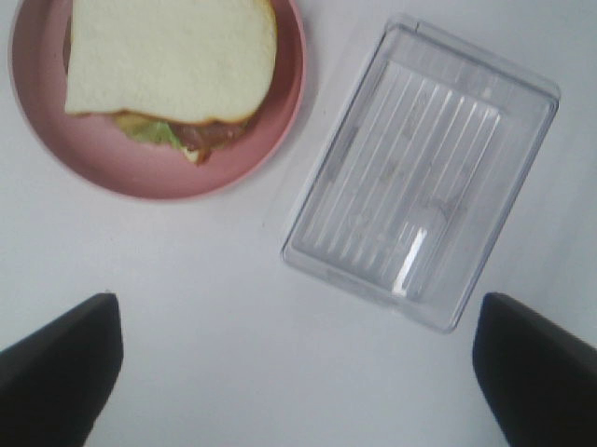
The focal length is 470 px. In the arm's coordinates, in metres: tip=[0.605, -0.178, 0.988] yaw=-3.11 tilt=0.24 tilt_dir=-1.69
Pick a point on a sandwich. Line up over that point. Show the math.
Sandwich: pixel (173, 56)
Where the gripper would land: (279, 207)
Error right in the image ~ -0.070 m
Error up in the image ~ 0.103 m
Image right, in the arm's axes = (cos(yaw), sin(yaw)) = (cos(-3.11), sin(-3.11)) = (-1.000, -0.032)
Image up, in the arm's axes = (-sin(yaw), cos(yaw)) = (0.032, -1.000)
Move = error right * image right + error up * image up = -0.070 * (-1.000, -0.032) + 0.103 * (0.032, -1.000) = (0.073, -0.101) m
Goal = tip + move = (0.605, -0.178) + (0.073, -0.101) = (0.678, -0.279) m
Distance to move = sqrt(0.073**2 + (-0.101)**2) = 0.125 m
Lined up before the move (within 0.02 m)? 0.125 >= 0.02, so no
